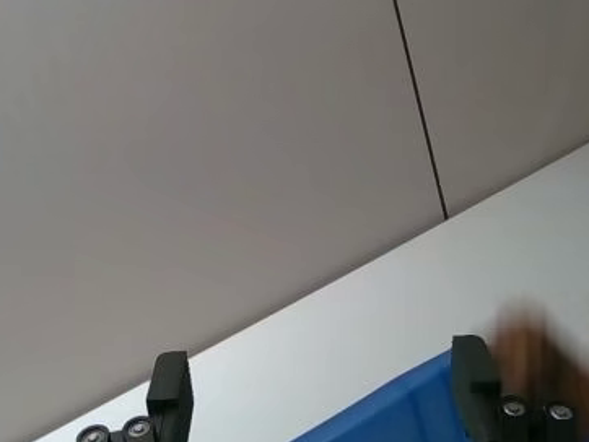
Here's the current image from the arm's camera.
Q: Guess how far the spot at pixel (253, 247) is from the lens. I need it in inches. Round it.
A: 22 inches
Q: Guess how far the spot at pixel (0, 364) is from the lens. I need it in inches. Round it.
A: 19 inches
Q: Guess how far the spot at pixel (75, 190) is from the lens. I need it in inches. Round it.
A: 19 inches
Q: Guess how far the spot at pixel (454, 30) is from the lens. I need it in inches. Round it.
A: 24 inches
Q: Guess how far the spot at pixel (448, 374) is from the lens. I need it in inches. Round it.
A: 14 inches
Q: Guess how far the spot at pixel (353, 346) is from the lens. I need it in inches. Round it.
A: 20 inches
